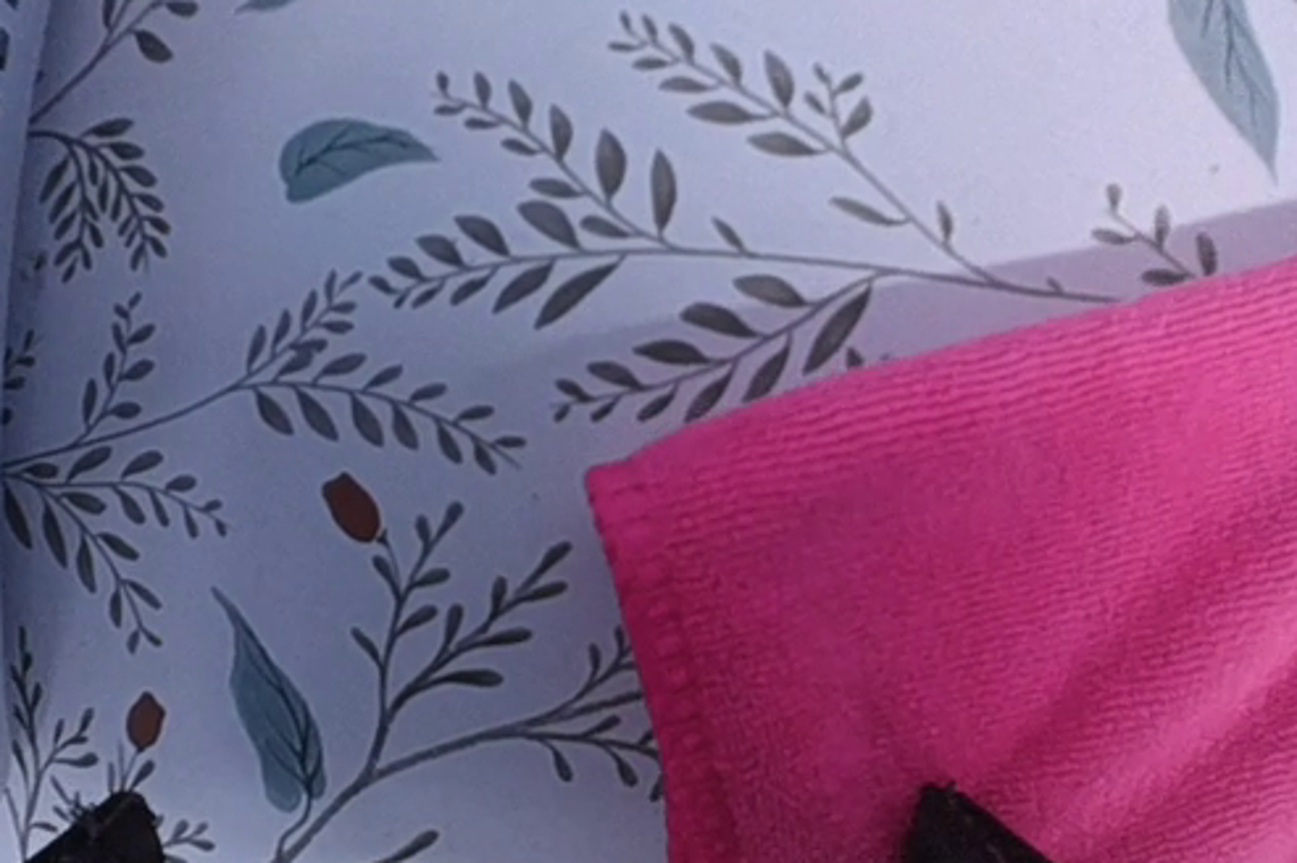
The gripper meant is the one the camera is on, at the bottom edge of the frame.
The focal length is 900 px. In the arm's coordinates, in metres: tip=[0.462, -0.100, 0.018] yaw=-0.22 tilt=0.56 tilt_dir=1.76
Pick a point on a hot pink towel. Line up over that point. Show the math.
Hot pink towel: pixel (1053, 569)
Where the gripper would land: (562, 810)
Gap right in the picture ≈ 0.058 m
Gap up in the picture ≈ 0.033 m
Picture right, in the arm's axes = (cos(yaw), sin(yaw)) = (cos(-0.22), sin(-0.22)) = (0.976, -0.218)
Picture up, in the arm's axes = (-sin(yaw), cos(yaw)) = (0.218, 0.976)
Move = gap right × picture right + gap up × picture up = 0.058 × (0.976, -0.218) + 0.033 × (0.218, 0.976) = (0.064, 0.020) m
Target = tip + move = (0.462, -0.100) + (0.064, 0.020) = (0.526, -0.080) m
Distance to move = √(0.064² + 0.020²) = 0.067 m
Already lined up (within 0.02 m)? 0.067 ≥ 0.02, so no
